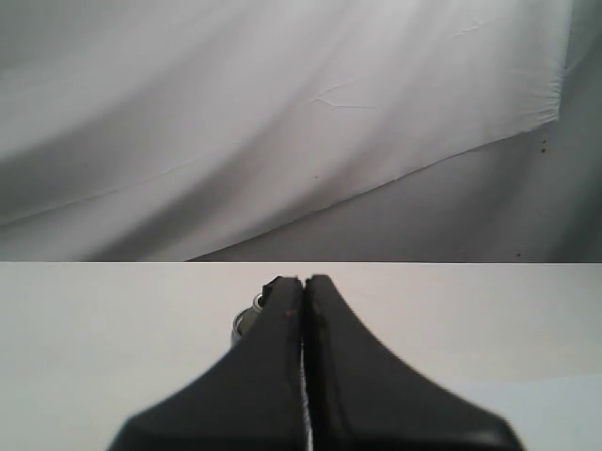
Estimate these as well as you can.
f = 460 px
> Which of these is closer to the viewer: the point at (406,14) or the point at (87,394)?
The point at (87,394).
> Tell me how far it is between the point at (189,241) and the point at (87,394). Use centimetres.
55.6 cm.
> How far does the point at (299,194) lie from the point of view of this shot? Use centimetres.
97.2 cm.
> What is the distance between the camera and the point at (36,178)? Use centimetres.
88.2 cm.
> Straight-line distance, the point at (196,89) to the point at (562,73)? Use centimetres.
74.1 cm.
> Find the distance between the point at (189,241) and the camera. Use centimetres.
97.3 cm.
> The point at (196,89) is how far from the camera? Use centimetres.
86.8 cm.
